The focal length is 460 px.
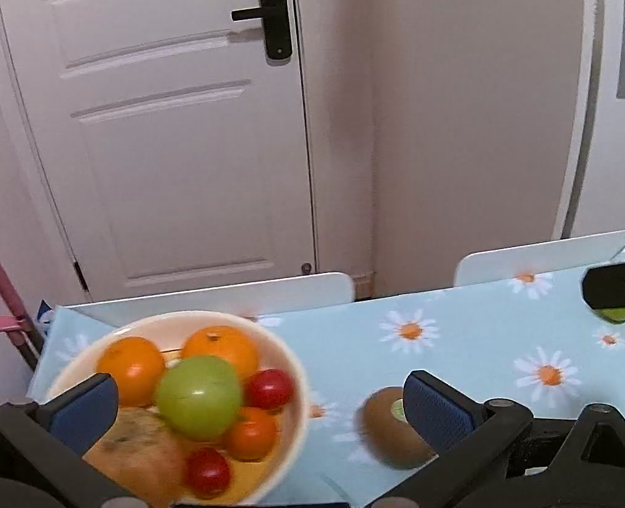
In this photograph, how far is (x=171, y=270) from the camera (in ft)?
4.695

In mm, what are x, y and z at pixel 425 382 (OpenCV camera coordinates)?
(34, 38, 130)

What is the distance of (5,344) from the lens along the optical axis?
95.1 centimetres

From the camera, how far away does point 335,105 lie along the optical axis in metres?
1.227

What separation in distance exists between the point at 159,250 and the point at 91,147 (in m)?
0.390

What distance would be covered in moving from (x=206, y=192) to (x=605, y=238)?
42.61 inches

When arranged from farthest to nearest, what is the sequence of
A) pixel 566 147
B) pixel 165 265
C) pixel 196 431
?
pixel 165 265
pixel 566 147
pixel 196 431

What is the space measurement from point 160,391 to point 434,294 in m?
0.280

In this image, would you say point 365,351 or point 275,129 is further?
point 275,129

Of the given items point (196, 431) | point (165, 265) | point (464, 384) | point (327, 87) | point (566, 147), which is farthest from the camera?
point (165, 265)

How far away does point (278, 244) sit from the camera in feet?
4.750

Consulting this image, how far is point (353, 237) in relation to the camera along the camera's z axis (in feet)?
4.870

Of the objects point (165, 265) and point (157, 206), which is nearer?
point (157, 206)

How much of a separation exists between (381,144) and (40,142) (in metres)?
0.968

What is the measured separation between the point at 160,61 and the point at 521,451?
1.210m

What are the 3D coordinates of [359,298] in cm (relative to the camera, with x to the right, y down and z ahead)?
(16.7, 15.7, 162.4)

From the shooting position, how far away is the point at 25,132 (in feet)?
3.547

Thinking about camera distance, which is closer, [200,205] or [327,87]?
[327,87]

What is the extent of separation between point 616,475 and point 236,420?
0.258 metres

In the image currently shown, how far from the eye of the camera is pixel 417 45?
2.806ft

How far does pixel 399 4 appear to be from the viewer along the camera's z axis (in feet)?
2.910

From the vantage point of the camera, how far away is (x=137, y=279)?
142.8 centimetres

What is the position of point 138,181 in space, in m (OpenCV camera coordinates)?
(-0.497, -0.214, 1.246)
